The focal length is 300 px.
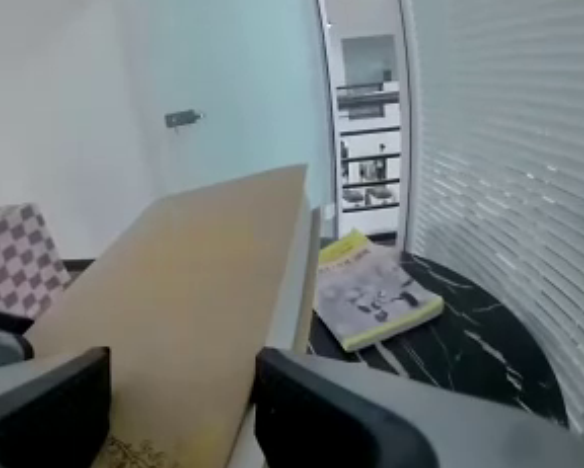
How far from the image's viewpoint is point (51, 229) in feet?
5.638

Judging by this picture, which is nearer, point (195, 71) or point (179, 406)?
point (179, 406)

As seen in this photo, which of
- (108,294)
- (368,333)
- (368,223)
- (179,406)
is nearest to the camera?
(179,406)

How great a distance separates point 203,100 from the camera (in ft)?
4.946

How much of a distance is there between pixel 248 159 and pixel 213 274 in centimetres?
163.4

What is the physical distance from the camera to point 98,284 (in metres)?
0.126

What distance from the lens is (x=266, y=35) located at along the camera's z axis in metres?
1.421

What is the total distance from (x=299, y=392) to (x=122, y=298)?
0.283 ft

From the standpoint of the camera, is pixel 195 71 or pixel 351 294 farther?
pixel 195 71

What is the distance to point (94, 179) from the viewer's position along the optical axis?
1.608m

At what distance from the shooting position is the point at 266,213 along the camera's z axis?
5.83 inches

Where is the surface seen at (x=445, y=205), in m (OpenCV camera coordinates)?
(0.366, -0.061, 0.739)

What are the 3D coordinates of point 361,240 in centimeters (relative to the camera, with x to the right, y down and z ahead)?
(14.9, 1.4, 67.7)

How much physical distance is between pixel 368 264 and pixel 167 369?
564 mm

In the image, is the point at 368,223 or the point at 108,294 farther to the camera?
the point at 368,223

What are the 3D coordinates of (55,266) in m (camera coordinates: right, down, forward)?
(-1.244, 0.210, 1.315)

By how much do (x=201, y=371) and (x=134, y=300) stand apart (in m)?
0.045

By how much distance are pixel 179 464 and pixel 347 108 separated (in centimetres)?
209.1

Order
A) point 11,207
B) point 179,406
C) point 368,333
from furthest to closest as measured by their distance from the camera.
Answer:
point 11,207, point 368,333, point 179,406

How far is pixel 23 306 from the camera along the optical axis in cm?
105.5

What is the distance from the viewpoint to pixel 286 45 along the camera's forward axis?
1.463 metres

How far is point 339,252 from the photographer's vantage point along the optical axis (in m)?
0.675

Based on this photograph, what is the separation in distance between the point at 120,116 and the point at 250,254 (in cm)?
177.7
